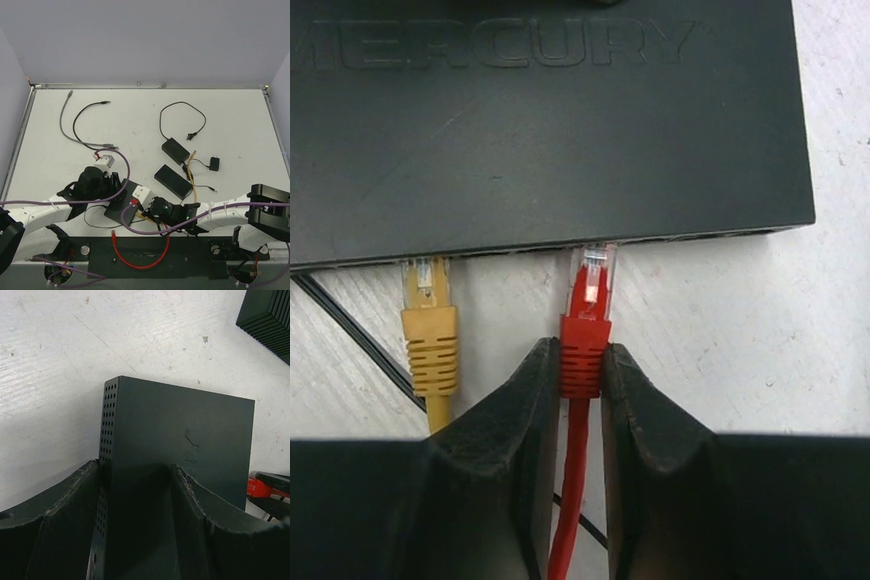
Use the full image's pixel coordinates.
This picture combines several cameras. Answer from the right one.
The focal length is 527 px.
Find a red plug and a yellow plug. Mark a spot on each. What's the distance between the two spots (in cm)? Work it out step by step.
Red plug: at (584, 333), depth ≈ 13.9 cm
Yellow plug: at (429, 333), depth ≈ 13.3 cm
Difference across the image ≈ 3.9 cm
Depth difference = 13.9 − 13.3 = 0.6 cm
Distance = √(difference across the image² + depth difference²) = √(3.9² + 0.6²) = 3.9 cm
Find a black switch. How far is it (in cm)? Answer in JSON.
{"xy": [470, 134], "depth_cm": 12.4}
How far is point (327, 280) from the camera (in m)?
0.14
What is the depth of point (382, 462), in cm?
3.3
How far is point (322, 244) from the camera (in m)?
0.12
